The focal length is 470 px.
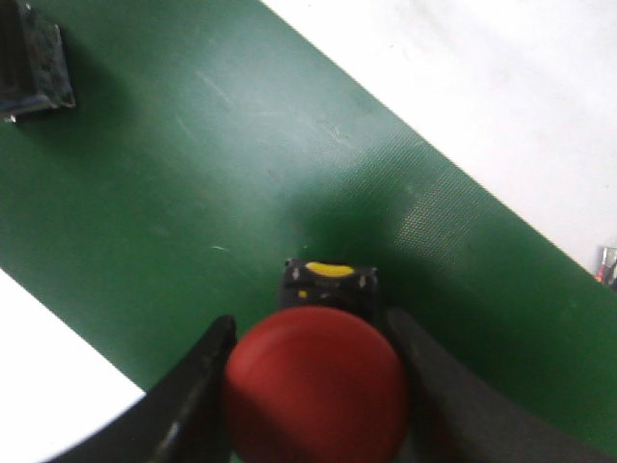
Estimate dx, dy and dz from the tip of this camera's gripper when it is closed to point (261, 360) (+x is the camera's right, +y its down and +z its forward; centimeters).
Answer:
(-1.0, -0.7, -3.2)

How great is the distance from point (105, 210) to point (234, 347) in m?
0.108

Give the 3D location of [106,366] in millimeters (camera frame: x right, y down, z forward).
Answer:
(-111, 78, 256)

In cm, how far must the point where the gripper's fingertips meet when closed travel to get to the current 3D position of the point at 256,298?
6.2

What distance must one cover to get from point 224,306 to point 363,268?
7.1 centimetres

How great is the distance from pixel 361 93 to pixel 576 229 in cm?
13.8

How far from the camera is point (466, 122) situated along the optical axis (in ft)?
0.765

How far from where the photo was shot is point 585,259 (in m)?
0.232

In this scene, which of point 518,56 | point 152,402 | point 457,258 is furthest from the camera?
point 518,56

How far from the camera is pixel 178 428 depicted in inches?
2.75

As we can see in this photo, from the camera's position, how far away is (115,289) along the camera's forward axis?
0.179 metres

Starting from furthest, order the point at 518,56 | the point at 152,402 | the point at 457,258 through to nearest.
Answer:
the point at 518,56
the point at 457,258
the point at 152,402

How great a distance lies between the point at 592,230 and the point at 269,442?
0.210m

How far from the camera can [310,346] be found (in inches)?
3.32

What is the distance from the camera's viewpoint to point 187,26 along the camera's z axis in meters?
0.169

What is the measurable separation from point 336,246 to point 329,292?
0.056 m

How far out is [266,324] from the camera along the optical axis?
0.307ft

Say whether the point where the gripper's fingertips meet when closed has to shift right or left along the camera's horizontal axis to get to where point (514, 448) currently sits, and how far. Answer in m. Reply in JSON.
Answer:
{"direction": "right", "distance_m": 0.026}

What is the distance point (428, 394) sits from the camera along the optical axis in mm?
79

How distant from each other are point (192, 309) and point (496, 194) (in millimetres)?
154

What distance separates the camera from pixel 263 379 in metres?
0.084

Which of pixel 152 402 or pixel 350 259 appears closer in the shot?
pixel 152 402

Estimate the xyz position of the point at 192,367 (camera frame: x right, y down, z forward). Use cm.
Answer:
(-2.2, 2.7, 8.9)

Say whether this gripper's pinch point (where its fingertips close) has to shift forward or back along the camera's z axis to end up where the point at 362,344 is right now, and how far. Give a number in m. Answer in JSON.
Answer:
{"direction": "back", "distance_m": 0.031}

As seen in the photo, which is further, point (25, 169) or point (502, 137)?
point (502, 137)

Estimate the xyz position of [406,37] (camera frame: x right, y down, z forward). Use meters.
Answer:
(0.046, -0.090, 0.233)

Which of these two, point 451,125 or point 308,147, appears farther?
point 451,125
